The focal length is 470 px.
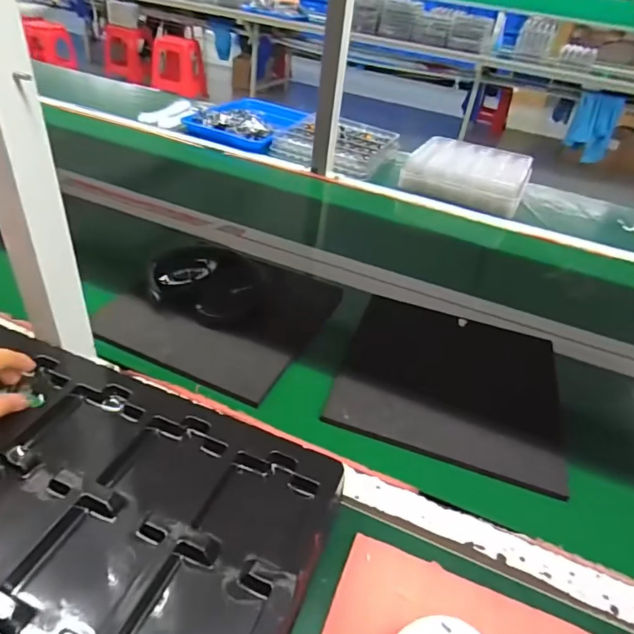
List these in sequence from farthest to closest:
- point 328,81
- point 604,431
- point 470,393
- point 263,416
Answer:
point 604,431 > point 328,81 > point 470,393 > point 263,416

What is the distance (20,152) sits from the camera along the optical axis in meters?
0.39

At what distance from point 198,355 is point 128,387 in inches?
4.41

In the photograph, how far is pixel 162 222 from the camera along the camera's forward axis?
2.713 feet

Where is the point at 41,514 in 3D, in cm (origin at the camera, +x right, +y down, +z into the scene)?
(-25.3, 18.1, 43.4)

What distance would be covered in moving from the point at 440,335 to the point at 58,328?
48.6cm

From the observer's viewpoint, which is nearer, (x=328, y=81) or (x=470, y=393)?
(x=470, y=393)

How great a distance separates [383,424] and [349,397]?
0.167 ft

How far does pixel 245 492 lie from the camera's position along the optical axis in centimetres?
41.5

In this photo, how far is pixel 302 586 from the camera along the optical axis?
0.36 metres

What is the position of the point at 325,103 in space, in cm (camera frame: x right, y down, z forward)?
(1.8, -44.2, 98.2)

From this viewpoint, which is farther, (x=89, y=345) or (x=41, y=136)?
(x=89, y=345)

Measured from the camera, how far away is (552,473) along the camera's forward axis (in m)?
0.48

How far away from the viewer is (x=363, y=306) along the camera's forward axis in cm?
68.0

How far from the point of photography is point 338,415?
522 mm

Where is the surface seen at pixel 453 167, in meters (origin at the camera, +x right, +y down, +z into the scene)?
(0.297, -0.326, 1.036)

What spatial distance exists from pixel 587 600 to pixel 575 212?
914 mm

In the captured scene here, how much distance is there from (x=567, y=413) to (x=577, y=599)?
3.325 feet

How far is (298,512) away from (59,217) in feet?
1.13

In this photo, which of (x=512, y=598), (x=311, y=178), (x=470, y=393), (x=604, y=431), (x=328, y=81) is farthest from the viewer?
(x=604, y=431)

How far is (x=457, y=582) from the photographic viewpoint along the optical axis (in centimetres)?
38.8

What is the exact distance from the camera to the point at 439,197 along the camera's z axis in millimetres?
1071

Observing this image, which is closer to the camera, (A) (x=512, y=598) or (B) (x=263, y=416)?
(A) (x=512, y=598)
